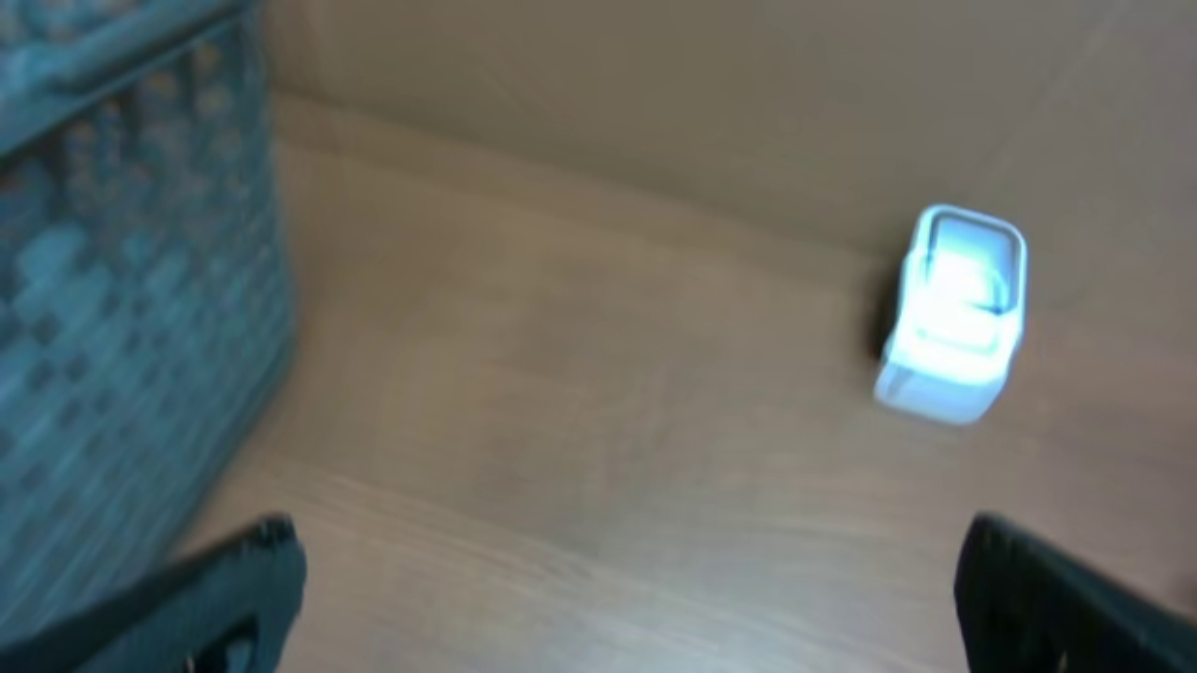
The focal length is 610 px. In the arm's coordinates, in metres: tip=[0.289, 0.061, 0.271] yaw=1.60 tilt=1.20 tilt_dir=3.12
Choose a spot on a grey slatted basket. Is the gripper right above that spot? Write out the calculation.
Grey slatted basket: at (146, 320)
Going straight down, the gripper lands: below the picture
Offset right in the picture ≈ -0.177 m
Offset up in the picture ≈ 0.136 m
Picture right, in the arm's axes = (cos(yaw), sin(yaw)) = (cos(1.60), sin(1.60)) = (-0.029, 1.000)
Picture up, in the arm's axes = (-sin(yaw), cos(yaw)) = (-1.000, -0.029)
Move = offset right * picture right + offset up * picture up = -0.177 * (-0.029, 1.000) + 0.136 * (-1.000, -0.029) = (-0.131, -0.181) m
New position = tip + move = (0.289, 0.061) + (-0.131, -0.181) = (0.158, -0.120) m
Length of the move = sqrt((-0.131)^2 + (-0.181)^2) = 0.223 m
Lined up (within 0.02 m)? 0.223 >= 0.02, so no
